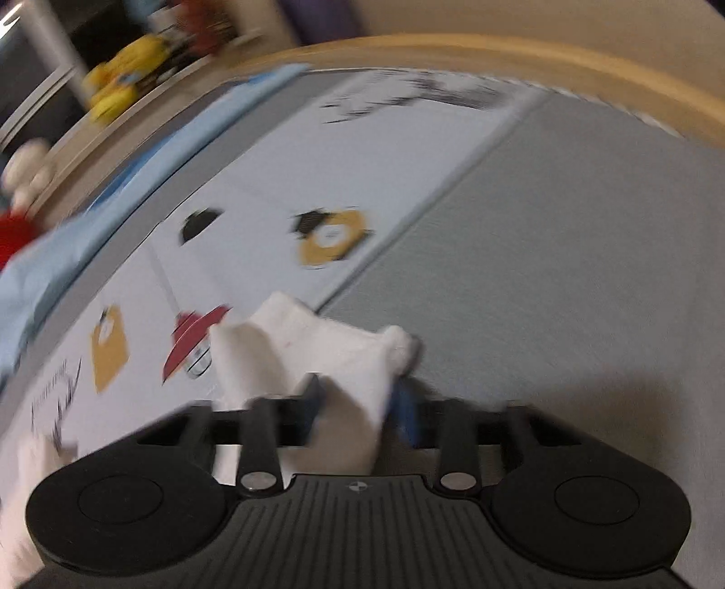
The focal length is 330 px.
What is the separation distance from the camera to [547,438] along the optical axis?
0.236ft

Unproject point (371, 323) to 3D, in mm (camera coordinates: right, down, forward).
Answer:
(7, 12, 196)

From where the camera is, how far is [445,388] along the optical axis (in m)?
0.159

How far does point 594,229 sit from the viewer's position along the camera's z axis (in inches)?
6.90

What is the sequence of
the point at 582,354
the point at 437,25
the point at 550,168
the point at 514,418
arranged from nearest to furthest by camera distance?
the point at 514,418
the point at 582,354
the point at 550,168
the point at 437,25

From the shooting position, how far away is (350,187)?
0.934 ft

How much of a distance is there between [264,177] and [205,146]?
0.304 metres

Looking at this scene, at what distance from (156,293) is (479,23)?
0.875 meters

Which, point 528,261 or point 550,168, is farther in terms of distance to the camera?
point 550,168

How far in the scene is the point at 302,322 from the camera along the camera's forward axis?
17.5 centimetres

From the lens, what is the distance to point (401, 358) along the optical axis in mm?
154

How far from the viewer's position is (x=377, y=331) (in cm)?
19.2

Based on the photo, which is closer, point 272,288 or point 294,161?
point 272,288

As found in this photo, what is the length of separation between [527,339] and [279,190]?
0.270 meters

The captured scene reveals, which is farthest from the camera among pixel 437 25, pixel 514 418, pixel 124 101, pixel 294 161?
pixel 124 101

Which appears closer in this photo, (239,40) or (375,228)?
(375,228)

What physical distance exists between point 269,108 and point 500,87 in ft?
1.344

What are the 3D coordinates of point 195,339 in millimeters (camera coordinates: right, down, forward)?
(-128, 28, 244)

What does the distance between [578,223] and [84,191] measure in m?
1.275

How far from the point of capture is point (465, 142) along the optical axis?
0.886 feet

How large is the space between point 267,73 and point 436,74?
54.0 cm

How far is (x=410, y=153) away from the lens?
0.935ft

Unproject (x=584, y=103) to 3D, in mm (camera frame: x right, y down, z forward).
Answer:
(237, -210, 254)
